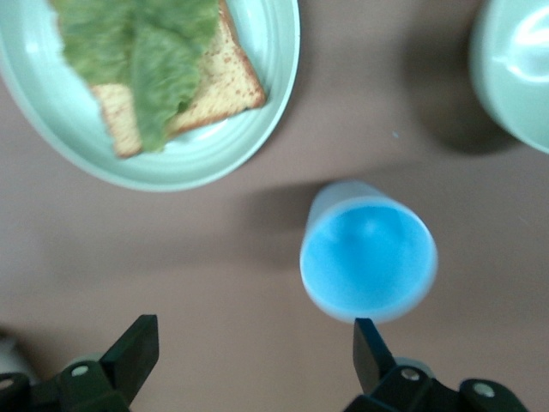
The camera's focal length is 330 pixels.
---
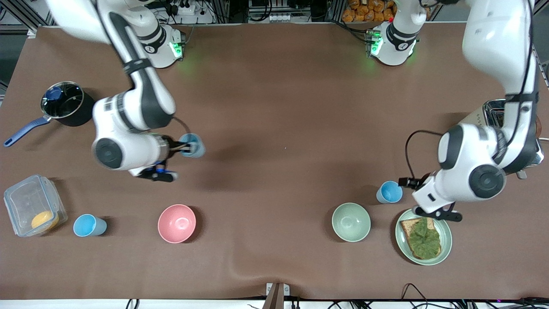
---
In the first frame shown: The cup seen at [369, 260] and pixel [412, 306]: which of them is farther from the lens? pixel [412, 306]
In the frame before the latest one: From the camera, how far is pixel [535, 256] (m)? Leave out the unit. 0.275
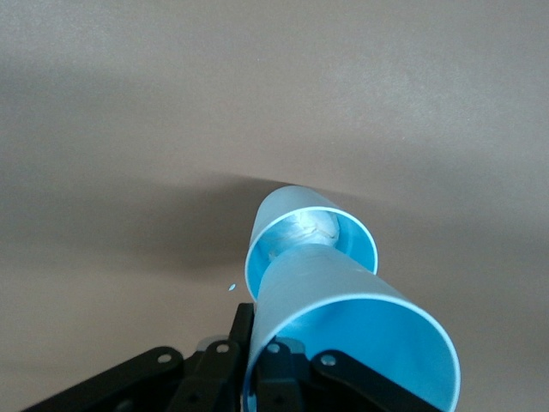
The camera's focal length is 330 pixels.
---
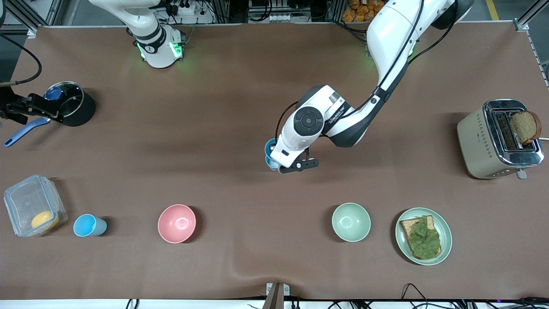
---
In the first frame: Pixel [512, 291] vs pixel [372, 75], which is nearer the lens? pixel [372, 75]
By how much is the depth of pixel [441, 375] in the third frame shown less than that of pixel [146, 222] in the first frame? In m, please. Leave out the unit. 0.153
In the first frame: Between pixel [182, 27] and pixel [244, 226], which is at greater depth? pixel [244, 226]
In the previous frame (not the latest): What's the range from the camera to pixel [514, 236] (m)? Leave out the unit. 0.295
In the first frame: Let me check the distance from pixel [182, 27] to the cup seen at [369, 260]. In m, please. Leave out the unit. 0.206
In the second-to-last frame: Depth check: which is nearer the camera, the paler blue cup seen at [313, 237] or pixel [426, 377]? pixel [426, 377]
